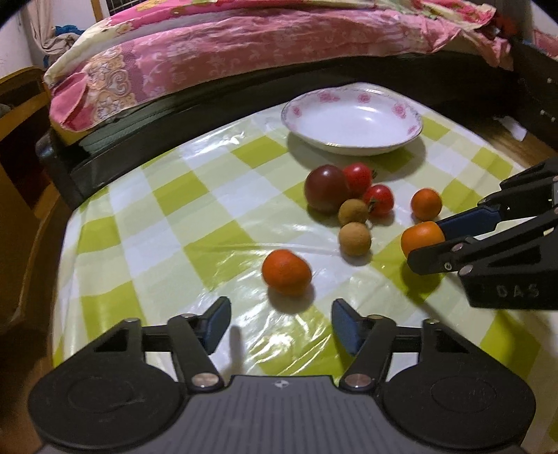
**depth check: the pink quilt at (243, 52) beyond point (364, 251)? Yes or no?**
yes

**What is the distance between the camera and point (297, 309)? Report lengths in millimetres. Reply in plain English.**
The depth of point (297, 309) is 177 mm.

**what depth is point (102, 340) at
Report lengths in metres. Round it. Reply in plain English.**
Point (102, 340) is at a depth of 0.07 m.

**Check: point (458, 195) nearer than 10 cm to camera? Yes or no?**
no

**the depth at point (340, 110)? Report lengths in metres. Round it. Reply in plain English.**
Looking through the camera, point (340, 110) is about 0.34 m away.

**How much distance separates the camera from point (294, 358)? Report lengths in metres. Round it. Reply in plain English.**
Looking through the camera, point (294, 358) is about 0.15 m away.

